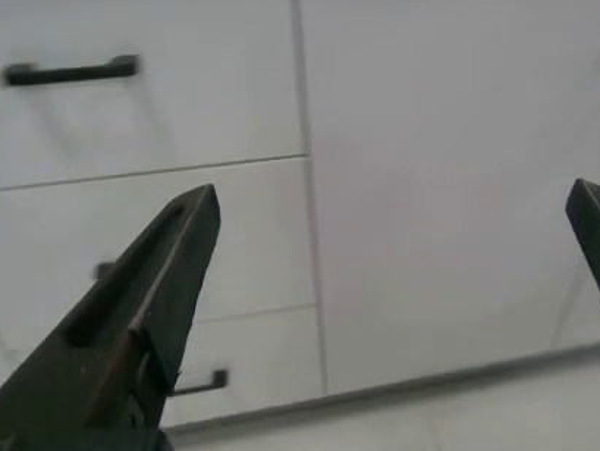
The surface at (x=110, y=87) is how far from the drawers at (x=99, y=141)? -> 0.055 metres
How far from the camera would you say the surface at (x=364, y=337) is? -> 0.678 metres
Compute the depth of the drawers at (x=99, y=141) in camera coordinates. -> 0.463 metres
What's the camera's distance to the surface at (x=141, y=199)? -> 0.503 metres
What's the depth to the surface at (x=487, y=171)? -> 0.526 metres
